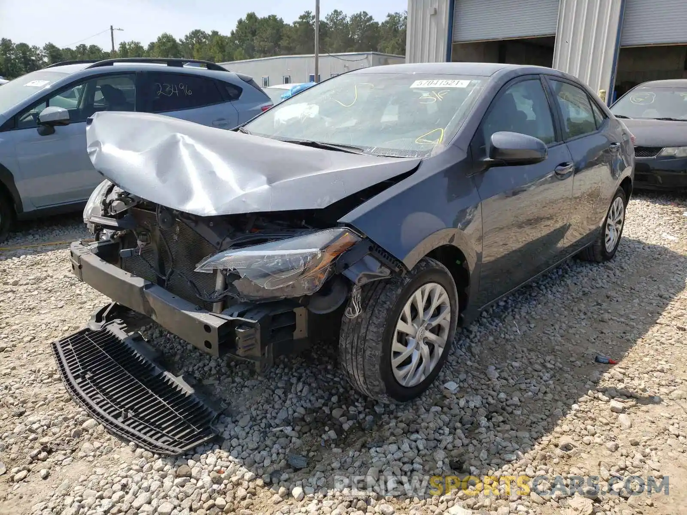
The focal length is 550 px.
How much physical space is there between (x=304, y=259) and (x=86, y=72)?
501 centimetres

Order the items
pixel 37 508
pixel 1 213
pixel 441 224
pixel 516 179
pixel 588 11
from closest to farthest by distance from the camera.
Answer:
pixel 37 508 < pixel 441 224 < pixel 516 179 < pixel 1 213 < pixel 588 11

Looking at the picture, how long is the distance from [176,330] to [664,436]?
2.48m

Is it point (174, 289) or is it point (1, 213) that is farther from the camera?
point (1, 213)

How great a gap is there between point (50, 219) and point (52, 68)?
1.80 meters

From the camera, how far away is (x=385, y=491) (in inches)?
92.7

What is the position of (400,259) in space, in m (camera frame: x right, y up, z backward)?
(0.26, -0.01, -2.51)

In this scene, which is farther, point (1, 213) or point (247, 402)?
point (1, 213)

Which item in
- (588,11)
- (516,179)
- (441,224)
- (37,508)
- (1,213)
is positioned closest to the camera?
(37,508)

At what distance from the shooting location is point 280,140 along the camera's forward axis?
3.53 metres

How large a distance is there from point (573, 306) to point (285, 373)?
247cm

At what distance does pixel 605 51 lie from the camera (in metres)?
14.5

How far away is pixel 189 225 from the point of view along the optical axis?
2.66 metres

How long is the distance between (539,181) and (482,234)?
2.50 feet

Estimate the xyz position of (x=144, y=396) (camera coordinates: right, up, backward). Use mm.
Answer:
(-1038, -726, -2883)

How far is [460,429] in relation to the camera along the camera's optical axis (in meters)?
2.77

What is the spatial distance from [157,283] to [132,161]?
66 centimetres

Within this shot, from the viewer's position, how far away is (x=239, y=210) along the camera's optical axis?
2.39m

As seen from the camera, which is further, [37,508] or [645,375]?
[645,375]

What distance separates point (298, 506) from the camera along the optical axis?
7.41 feet

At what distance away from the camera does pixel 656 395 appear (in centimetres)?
317

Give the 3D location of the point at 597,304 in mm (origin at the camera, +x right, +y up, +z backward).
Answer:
(2037, -380, -4418)

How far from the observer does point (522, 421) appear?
2.88 meters
